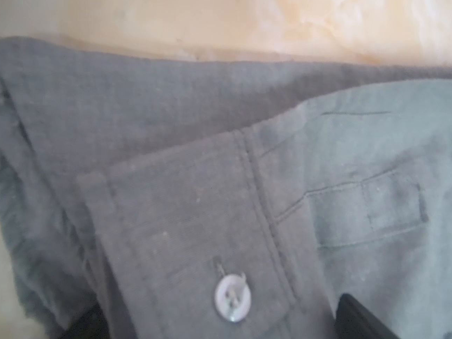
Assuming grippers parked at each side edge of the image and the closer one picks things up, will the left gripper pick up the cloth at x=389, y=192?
no

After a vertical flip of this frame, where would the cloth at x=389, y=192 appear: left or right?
right

